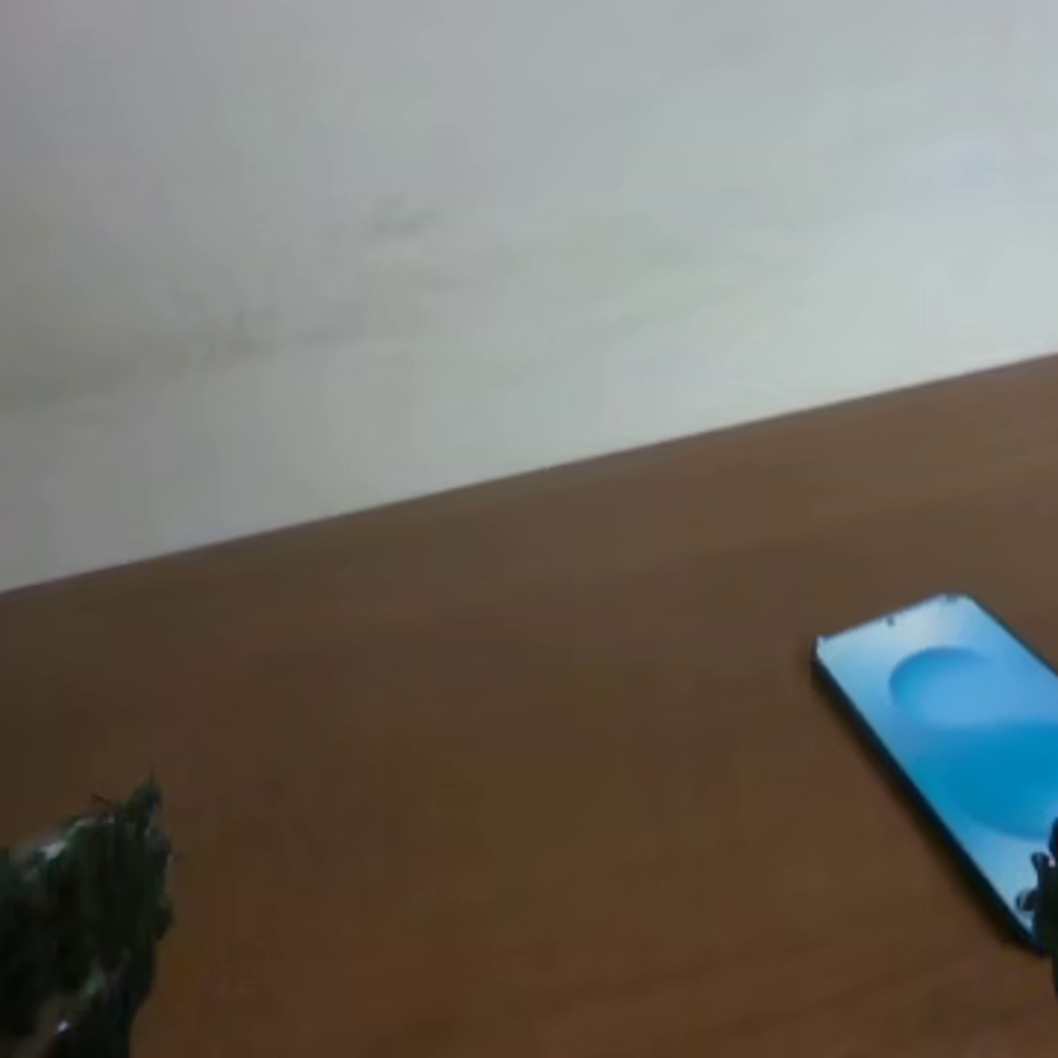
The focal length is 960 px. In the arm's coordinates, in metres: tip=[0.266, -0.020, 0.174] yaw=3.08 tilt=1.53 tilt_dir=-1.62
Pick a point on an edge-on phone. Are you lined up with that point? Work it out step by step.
Edge-on phone: at (1009, 750)
Where the gripper would land if it went straight down: below the picture
Offset right in the picture ≈ 0.101 m
Offset up in the picture ≈ 0.190 m
Picture right, in the arm's axes = (cos(yaw), sin(yaw)) = (cos(3.08), sin(3.08)) = (-0.998, 0.062)
Picture up, in the arm's axes = (-sin(yaw), cos(yaw)) = (-0.062, -0.998)
Move = offset right * picture right + offset up * picture up = 0.101 * (-0.998, 0.062) + 0.190 * (-0.062, -0.998) = (-0.113, -0.183) m
Goal = tip + move = (0.266, -0.020) + (-0.113, -0.183) = (0.153, -0.203) m
Distance to move = sqrt((-0.113)^2 + (-0.183)^2) = 0.215 m
Lined up (within 0.02 m)? 0.215 >= 0.02, so no
